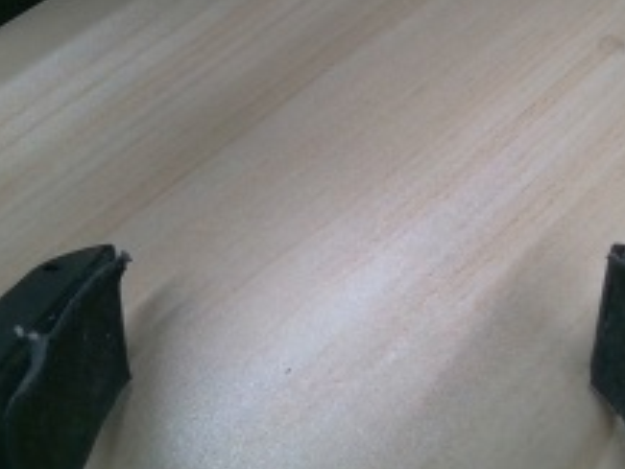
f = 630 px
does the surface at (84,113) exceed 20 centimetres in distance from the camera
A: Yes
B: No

B

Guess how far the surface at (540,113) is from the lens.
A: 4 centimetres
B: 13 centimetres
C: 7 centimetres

B

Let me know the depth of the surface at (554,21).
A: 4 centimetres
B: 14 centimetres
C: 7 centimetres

B

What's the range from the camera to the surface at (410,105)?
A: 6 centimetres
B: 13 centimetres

B

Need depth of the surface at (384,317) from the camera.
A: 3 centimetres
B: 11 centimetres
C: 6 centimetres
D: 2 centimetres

B

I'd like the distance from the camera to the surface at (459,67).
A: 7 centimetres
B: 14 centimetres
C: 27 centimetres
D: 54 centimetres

B

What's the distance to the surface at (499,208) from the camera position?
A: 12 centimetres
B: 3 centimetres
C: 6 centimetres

A

